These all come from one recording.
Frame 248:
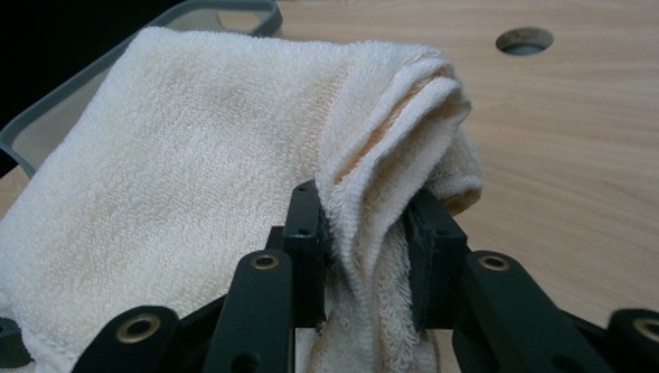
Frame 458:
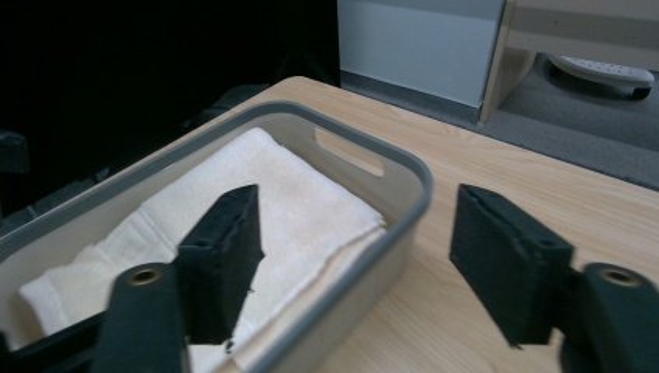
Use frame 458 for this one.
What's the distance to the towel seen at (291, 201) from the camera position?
It's about 26.7 centimeters away.
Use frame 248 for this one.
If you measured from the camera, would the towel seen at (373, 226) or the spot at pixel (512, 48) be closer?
Looks like the towel seen at (373, 226).
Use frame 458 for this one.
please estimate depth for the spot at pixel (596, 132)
Approximately 126.4 centimeters.
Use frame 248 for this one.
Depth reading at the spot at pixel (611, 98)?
Maybe 25.5 centimeters.
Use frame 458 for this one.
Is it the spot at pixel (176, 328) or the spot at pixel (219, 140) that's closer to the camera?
Closer: the spot at pixel (176, 328)
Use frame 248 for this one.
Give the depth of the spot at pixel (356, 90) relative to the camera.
Roughly 8.4 centimeters.
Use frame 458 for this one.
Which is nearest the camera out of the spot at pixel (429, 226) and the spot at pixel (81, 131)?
Looks like the spot at pixel (429, 226).
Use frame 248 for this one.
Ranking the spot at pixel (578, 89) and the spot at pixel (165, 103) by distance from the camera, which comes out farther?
Farther: the spot at pixel (578, 89)
